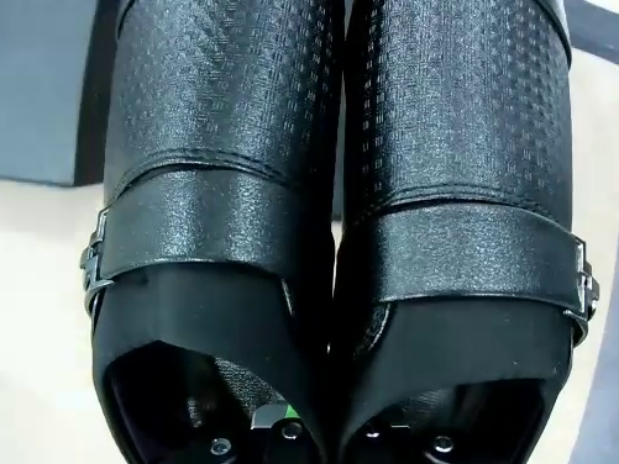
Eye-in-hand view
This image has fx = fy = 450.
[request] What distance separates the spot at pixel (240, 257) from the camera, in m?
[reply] 0.11 meters
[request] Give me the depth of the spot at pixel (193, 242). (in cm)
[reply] 11 centimeters
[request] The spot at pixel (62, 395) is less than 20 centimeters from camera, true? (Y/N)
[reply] N
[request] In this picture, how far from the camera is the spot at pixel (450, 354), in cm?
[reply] 10 centimeters
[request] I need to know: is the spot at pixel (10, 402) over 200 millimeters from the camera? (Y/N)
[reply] Y
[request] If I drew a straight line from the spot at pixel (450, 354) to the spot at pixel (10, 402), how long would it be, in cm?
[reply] 53 centimeters
